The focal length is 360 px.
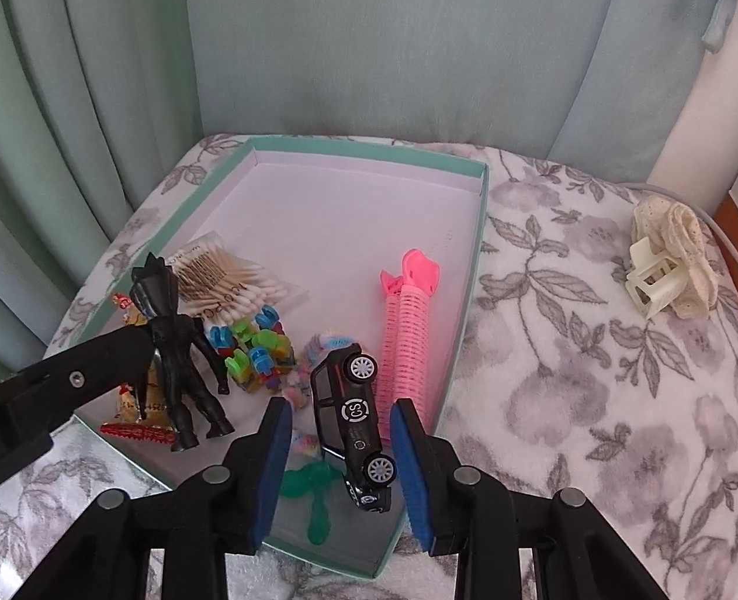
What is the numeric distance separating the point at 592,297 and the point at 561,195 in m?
0.119

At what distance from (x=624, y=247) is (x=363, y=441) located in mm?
279

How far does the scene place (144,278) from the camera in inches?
6.32

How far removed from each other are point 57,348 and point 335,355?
9.90 inches

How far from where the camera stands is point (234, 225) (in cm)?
28.2

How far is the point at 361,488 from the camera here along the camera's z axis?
0.401 ft

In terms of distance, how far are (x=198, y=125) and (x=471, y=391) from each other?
1.380ft

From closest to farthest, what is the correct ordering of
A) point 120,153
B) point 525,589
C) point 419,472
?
point 419,472, point 525,589, point 120,153

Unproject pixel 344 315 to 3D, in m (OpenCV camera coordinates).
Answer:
(-0.015, 0.010, 0.223)

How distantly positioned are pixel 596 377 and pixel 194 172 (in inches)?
16.29

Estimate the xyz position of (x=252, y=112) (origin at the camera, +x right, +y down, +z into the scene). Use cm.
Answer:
(-12.5, -21.1, 34.8)

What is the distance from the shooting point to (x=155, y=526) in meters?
0.056

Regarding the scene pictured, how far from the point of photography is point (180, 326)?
0.537 feet

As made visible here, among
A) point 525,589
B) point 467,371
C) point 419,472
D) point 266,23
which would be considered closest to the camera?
point 419,472

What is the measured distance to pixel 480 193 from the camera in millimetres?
287

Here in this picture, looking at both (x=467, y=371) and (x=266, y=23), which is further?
(x=266, y=23)

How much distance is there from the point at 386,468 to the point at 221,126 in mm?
411

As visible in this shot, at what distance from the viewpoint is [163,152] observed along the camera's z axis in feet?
1.097

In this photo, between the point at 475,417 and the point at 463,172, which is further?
the point at 463,172

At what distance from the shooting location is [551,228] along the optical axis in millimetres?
268

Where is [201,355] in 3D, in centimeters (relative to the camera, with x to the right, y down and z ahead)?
(-9.6, 3.2, 19.1)

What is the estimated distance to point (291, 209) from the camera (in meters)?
0.288

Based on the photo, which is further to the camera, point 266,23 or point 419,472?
point 266,23
